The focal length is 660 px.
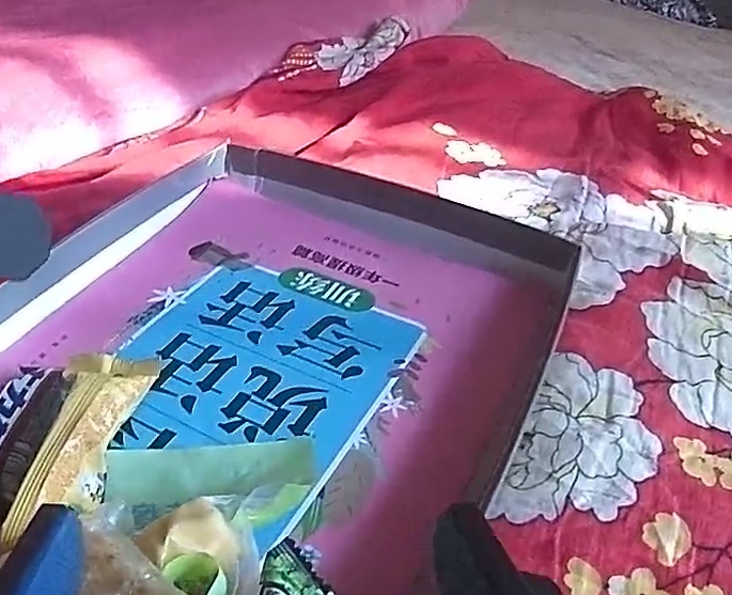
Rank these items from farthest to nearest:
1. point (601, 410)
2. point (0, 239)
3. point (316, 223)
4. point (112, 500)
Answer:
point (316, 223) → point (601, 410) → point (112, 500) → point (0, 239)

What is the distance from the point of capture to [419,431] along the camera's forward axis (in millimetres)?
258

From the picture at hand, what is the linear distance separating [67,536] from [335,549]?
0.126 metres

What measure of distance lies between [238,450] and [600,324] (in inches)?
7.91

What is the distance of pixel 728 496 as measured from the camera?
0.755 feet

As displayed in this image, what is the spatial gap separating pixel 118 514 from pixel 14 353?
10.8 cm

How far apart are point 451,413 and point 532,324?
0.076 meters

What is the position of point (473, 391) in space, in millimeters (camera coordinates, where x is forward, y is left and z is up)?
(278, -47, -40)

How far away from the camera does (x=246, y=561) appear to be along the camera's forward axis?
6.94 inches

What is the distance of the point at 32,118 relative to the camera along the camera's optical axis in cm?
39.2

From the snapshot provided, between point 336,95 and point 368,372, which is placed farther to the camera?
point 336,95

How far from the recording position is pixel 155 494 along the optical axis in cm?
21.9

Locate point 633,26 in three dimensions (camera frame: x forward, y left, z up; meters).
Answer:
(1.209, -0.572, 0.564)

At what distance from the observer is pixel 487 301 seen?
328 millimetres

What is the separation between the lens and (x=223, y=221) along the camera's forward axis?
14.49 inches

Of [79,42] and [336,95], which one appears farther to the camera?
[336,95]

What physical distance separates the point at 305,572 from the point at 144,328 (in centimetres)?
15.4

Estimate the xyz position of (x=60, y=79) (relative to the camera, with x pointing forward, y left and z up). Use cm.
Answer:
(41.2, 21.1, 16.0)

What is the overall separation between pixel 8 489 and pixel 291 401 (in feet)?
0.385

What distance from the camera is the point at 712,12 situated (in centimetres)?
160.9

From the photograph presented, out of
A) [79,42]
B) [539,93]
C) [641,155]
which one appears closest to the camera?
[79,42]

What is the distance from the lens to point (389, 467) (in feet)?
0.791

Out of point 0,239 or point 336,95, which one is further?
point 336,95
